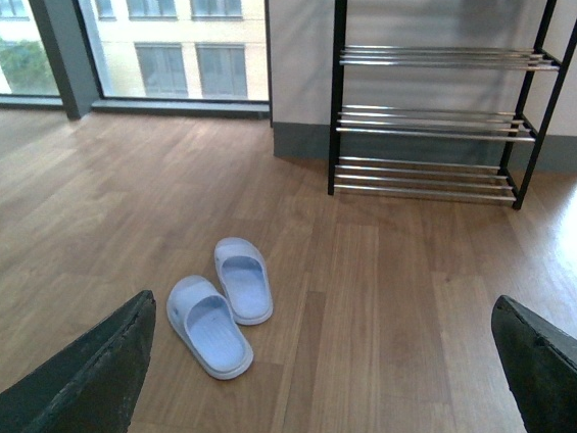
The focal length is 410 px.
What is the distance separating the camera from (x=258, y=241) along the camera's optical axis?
3.175 ft

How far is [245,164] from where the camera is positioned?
1323 mm

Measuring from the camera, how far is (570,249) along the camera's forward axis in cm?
91.8

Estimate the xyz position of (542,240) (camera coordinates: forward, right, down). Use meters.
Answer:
(0.950, 0.601, 0.057)

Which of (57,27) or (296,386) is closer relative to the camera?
(296,386)

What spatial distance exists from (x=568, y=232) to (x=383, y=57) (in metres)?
0.62

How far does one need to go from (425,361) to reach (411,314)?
0.10 metres

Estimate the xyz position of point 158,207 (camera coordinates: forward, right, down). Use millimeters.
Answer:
(1113, -355, -24)

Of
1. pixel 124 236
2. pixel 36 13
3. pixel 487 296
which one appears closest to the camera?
pixel 487 296

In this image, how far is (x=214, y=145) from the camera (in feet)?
4.82

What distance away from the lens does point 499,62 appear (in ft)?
3.26

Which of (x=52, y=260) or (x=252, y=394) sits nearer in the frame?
(x=252, y=394)

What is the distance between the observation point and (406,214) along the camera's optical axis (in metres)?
1.05

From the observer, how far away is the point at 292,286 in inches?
33.05

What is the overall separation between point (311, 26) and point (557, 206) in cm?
81.0

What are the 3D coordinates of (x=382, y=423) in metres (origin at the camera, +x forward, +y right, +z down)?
(0.602, 0.140, 0.308)

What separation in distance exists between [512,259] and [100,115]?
65.64 inches

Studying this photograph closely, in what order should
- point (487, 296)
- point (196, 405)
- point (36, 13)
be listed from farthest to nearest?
1. point (36, 13)
2. point (487, 296)
3. point (196, 405)

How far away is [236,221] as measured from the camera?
1.05m

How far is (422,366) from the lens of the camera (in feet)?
2.23

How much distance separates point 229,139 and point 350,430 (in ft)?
3.73

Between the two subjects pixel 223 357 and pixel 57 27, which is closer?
pixel 223 357

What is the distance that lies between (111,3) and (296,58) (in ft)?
3.38
